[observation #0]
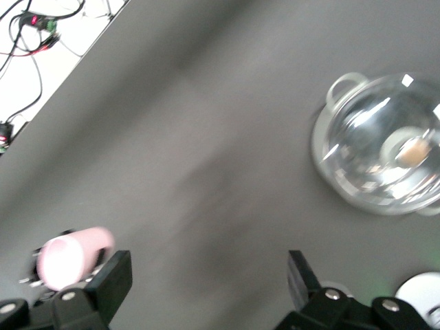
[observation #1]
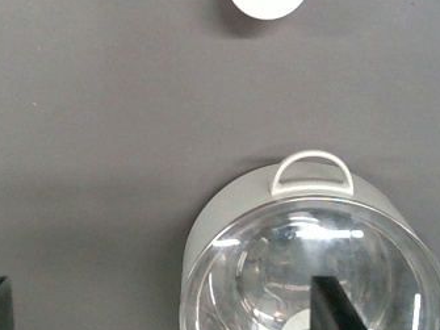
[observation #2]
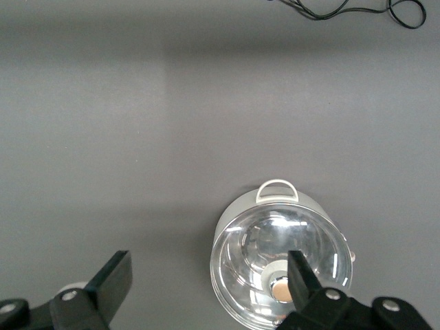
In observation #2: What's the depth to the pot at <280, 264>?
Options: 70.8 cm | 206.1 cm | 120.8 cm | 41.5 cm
41.5 cm

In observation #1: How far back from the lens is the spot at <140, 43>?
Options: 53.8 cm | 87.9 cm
53.8 cm

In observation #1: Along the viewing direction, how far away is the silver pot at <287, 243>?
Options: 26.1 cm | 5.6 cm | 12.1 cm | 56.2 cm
56.2 cm

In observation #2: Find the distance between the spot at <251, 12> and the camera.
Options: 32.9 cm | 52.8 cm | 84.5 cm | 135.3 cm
52.8 cm

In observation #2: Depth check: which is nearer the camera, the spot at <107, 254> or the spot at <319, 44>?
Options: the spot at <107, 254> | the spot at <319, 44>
the spot at <319, 44>

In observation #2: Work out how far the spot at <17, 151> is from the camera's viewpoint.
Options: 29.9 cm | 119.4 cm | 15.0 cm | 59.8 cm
59.8 cm

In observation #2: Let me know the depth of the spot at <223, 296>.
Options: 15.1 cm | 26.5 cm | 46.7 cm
46.7 cm

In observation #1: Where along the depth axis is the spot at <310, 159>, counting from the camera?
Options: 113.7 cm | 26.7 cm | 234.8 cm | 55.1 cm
55.1 cm

